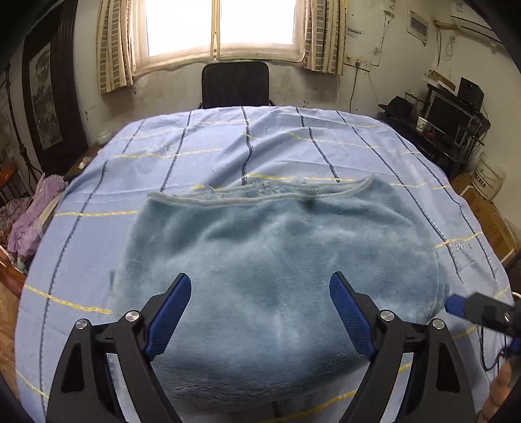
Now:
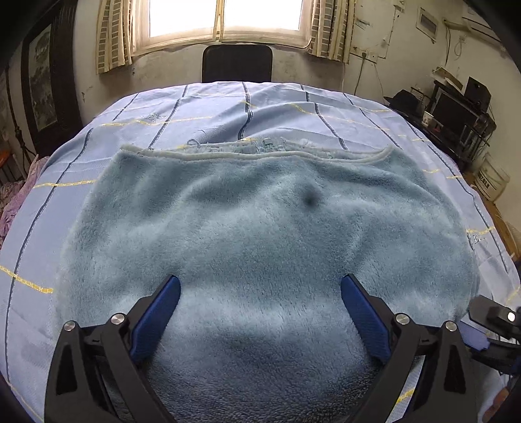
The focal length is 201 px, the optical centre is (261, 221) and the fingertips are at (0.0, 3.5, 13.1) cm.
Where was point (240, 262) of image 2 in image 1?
[252, 282]
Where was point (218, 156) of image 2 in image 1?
[229, 202]
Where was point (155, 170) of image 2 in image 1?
[181, 214]
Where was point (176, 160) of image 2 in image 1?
[198, 206]
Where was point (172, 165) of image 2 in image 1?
[194, 209]
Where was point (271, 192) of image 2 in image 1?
[270, 229]
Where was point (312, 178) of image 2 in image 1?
[301, 215]
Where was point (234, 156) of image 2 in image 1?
[241, 201]
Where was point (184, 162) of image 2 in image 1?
[204, 208]
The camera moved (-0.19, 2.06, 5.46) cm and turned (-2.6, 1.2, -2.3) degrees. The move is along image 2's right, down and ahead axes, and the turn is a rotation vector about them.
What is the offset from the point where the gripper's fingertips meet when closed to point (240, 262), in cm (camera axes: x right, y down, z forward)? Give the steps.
Same point in image 1: (252, 282)
Lens distortion: too large to triangulate
Depth ≈ 10.7 cm
Right of the camera = (x - centre x) * depth / focal length = (240 - 261) * 10.7 / 201 = -1.1 cm
Down from the camera = (y - centre y) * depth / focal length = (262 - 221) * 10.7 / 201 = 2.2 cm
Offset = (right, down, depth) - fingertips = (-1.1, 2.2, 10.7) - (0.0, 3.5, 13.1) = (-1.1, -1.3, -2.4) cm
Between the fingers? no
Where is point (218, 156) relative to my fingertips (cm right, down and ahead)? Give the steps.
Same point in image 1: (229, 202)
Lens distortion: too large to triangulate
Depth ≈ 15.4 cm
Right of the camera ≈ -3.5 cm
Down from the camera ≈ -5.3 cm
Offset = (right, down, depth) - fingertips = (-3.5, -5.3, 15.4) - (0.0, 3.5, 13.1) = (-3.5, -8.8, 2.3) cm
Between the fingers? no
